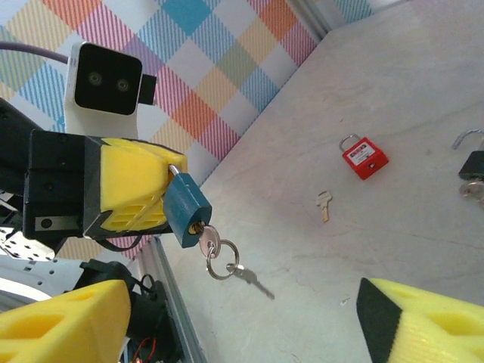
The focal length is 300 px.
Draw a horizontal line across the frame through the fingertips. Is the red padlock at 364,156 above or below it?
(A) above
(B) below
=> A
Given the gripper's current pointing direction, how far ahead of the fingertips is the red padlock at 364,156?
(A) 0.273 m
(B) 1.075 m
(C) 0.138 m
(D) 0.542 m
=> A
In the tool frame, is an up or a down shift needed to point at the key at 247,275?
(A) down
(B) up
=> A
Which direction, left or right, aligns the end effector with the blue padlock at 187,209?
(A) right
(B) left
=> B
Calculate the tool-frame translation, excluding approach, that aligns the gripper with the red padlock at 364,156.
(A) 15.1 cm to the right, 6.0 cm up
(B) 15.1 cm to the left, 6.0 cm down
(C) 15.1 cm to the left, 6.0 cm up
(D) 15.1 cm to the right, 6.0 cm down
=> D
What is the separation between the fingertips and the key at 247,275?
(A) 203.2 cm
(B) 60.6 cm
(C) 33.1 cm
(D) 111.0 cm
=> C
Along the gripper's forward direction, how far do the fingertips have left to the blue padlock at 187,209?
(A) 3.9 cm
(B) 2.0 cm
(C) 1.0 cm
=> A
